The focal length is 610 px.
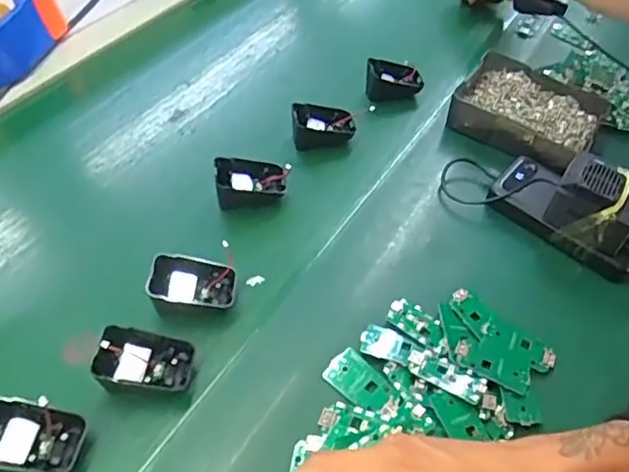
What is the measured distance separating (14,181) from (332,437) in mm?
510

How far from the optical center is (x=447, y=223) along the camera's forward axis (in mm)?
602

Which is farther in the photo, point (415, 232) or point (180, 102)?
point (180, 102)

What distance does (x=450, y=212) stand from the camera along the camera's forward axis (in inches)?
24.05

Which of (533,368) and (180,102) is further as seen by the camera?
(180,102)

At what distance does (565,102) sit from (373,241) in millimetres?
314

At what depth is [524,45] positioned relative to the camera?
867 millimetres

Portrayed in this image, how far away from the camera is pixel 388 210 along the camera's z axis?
601 mm

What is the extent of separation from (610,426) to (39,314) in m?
0.60

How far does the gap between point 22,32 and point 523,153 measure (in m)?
0.58

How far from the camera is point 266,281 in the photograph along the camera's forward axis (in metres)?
0.56

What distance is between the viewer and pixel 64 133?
76.6cm

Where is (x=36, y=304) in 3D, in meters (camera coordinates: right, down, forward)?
(-0.305, 0.075, 0.723)

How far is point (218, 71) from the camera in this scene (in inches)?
30.17

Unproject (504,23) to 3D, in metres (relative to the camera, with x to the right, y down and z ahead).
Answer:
(0.287, -0.319, 0.871)

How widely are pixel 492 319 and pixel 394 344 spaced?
0.09 metres

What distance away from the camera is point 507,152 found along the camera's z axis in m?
0.66

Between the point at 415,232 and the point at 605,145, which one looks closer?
the point at 415,232

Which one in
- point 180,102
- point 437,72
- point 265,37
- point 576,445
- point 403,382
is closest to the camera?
point 576,445

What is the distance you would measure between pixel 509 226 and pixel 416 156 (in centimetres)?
12.8

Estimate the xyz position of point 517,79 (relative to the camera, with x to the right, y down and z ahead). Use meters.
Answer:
(0.246, -0.189, 0.701)

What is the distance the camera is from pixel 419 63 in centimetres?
115.9

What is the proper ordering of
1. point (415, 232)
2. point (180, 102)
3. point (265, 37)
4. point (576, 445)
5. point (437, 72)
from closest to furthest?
point (576, 445) → point (415, 232) → point (180, 102) → point (265, 37) → point (437, 72)
